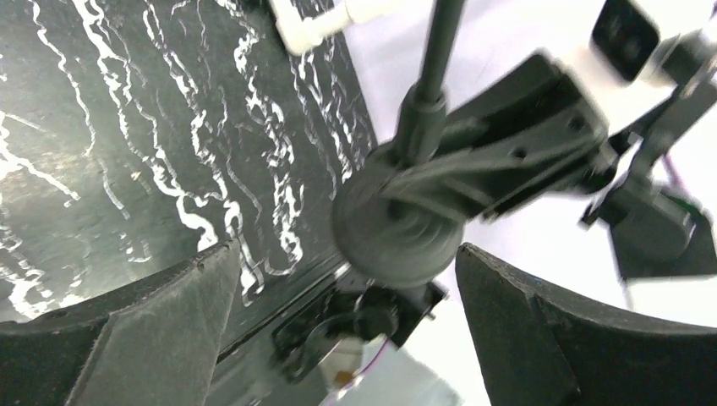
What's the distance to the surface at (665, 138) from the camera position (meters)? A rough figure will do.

0.25 m

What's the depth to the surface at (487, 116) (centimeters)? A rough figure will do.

23 cm

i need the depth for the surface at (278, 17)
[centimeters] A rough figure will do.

48 cm

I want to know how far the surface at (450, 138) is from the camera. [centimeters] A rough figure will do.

23 cm

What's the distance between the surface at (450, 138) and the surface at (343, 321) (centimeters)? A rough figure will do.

29 cm

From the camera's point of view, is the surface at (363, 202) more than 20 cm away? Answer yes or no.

yes

